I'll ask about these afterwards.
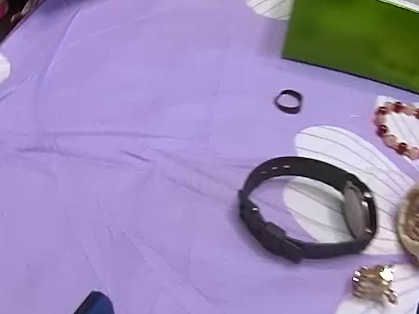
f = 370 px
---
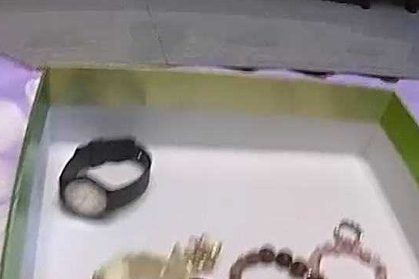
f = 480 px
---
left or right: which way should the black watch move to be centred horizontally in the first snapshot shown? left
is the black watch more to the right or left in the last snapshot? left
